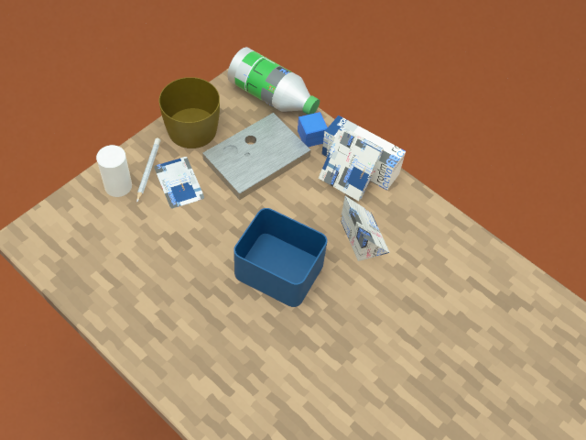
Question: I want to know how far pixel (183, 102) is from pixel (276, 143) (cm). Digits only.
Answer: 17

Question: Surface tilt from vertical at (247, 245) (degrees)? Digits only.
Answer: 1

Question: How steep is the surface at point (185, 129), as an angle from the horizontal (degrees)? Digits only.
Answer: 86

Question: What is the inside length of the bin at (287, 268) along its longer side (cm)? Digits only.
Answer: 10

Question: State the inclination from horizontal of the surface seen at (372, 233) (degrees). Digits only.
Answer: 52

